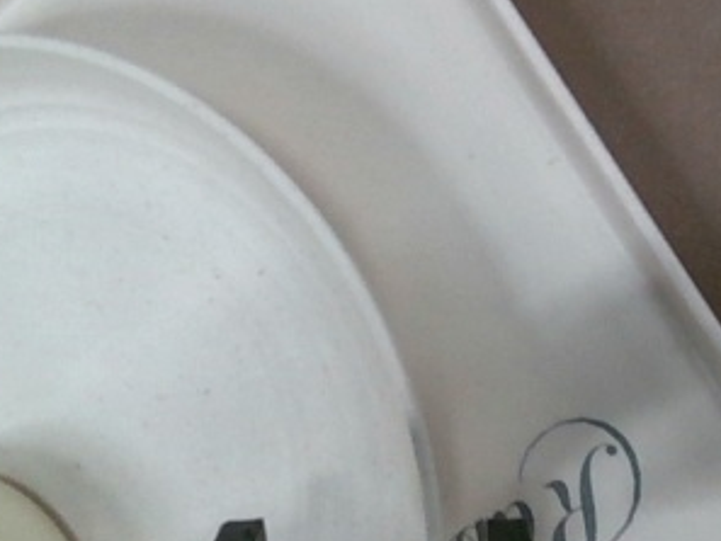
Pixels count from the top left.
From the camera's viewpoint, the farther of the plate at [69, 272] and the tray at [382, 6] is the plate.
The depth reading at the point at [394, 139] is 19.4 centimetres.
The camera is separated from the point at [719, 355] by 17.3 centimetres.
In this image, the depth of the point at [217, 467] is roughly 21.8 centimetres.
